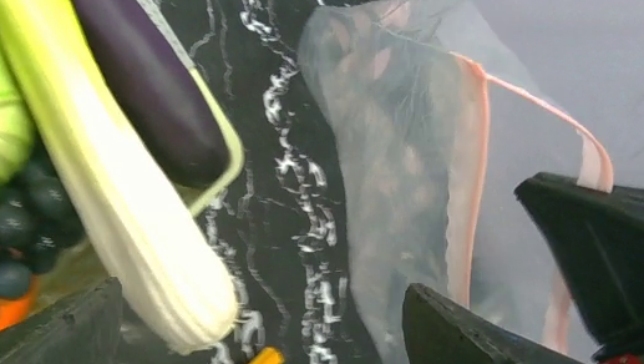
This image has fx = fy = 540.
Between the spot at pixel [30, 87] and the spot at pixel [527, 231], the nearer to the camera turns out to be the spot at pixel [30, 87].
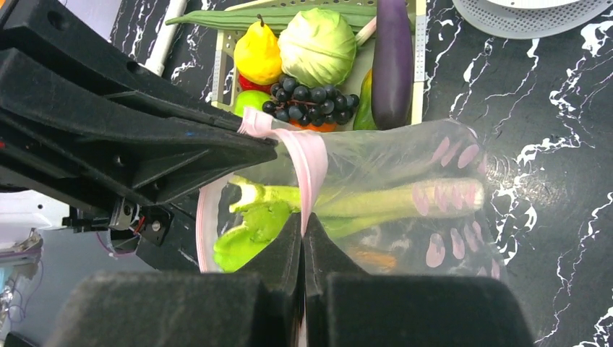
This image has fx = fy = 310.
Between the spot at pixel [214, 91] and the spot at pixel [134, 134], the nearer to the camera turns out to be the spot at pixel [134, 134].
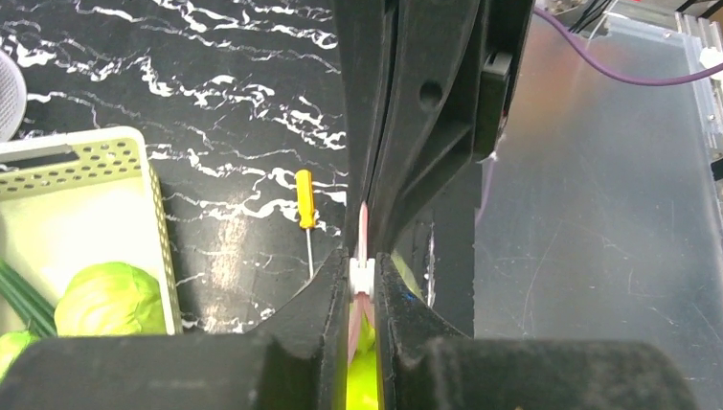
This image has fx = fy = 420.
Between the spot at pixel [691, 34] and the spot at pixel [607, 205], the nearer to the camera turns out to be the spot at pixel [607, 205].
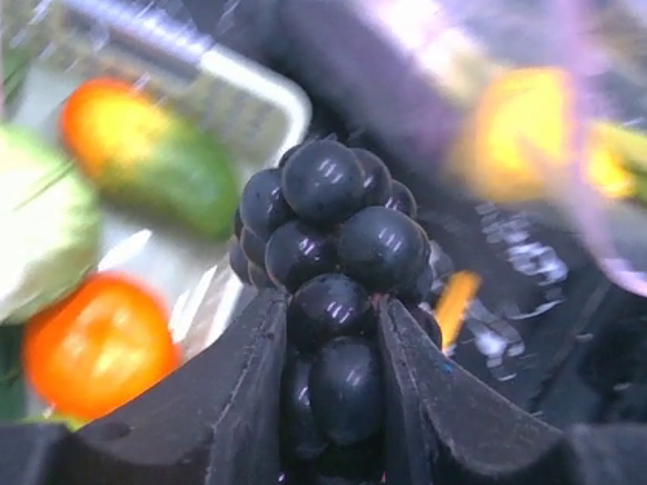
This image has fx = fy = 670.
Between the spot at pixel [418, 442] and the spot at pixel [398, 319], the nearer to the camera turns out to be the spot at pixel [418, 442].
